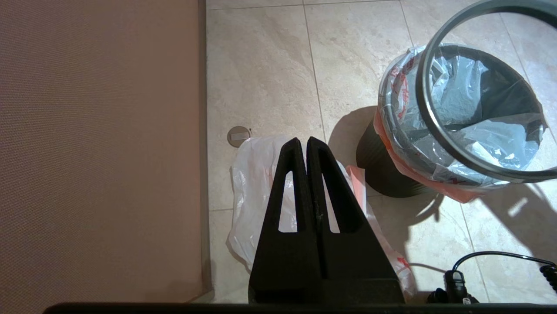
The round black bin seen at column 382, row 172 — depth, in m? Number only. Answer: 0.606
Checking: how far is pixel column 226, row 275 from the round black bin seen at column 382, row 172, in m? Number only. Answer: 0.405
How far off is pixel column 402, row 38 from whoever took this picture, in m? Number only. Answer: 0.894
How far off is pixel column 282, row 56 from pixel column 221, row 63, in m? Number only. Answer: 0.182
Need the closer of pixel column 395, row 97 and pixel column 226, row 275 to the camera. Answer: pixel column 395, row 97
